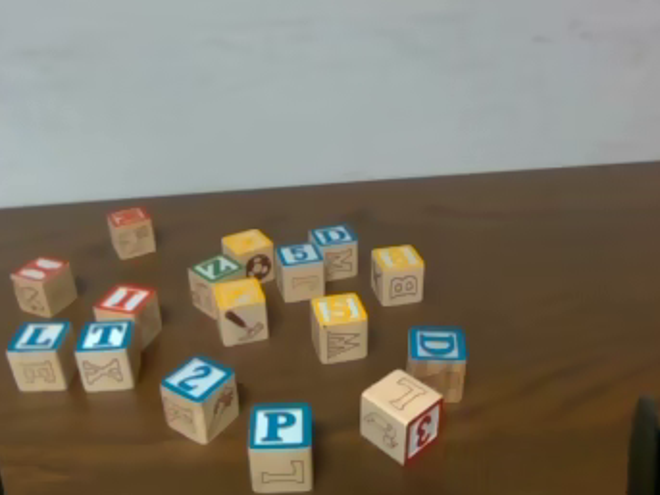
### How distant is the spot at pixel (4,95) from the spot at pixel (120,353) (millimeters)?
Around 327 mm, point to point.

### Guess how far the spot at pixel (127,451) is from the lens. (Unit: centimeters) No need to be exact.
I'd say 32 cm.

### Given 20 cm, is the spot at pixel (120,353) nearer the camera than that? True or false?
False.

